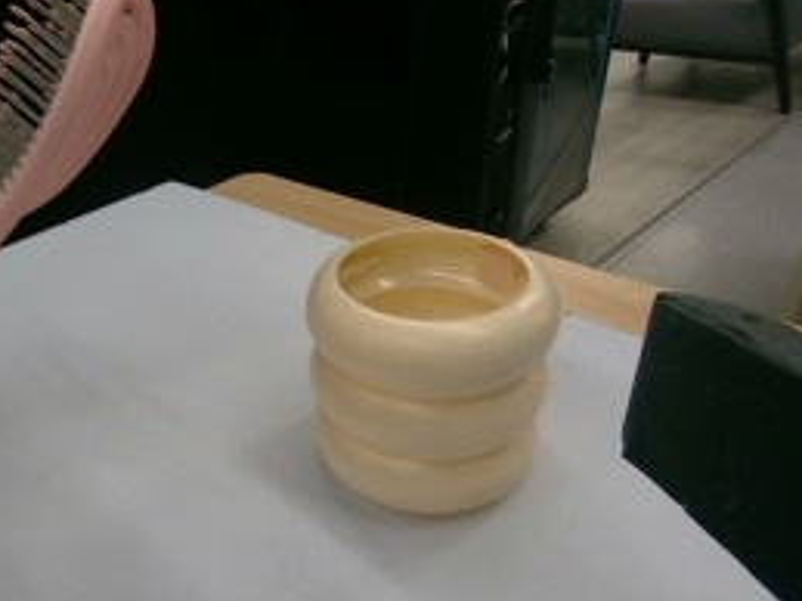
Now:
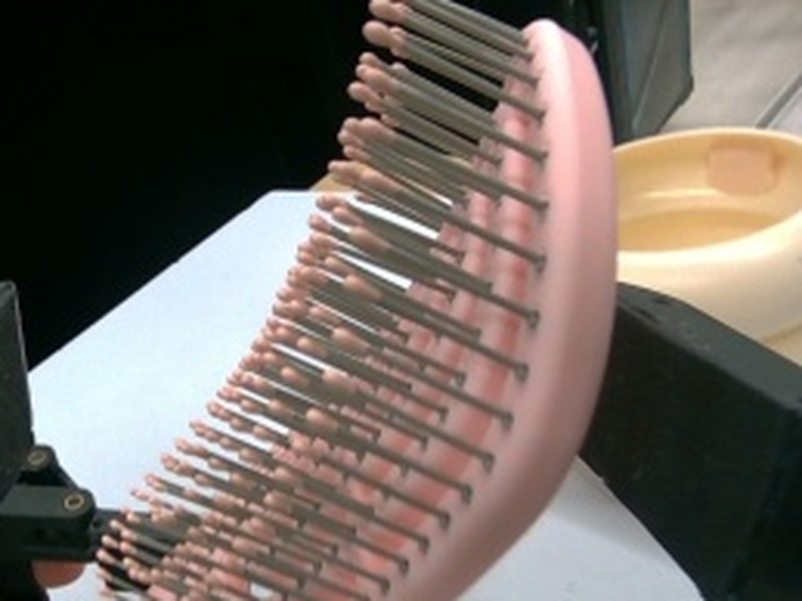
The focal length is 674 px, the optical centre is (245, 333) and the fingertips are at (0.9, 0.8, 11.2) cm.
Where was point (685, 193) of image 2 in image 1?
[458, 278]
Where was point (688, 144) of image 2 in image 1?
[467, 241]
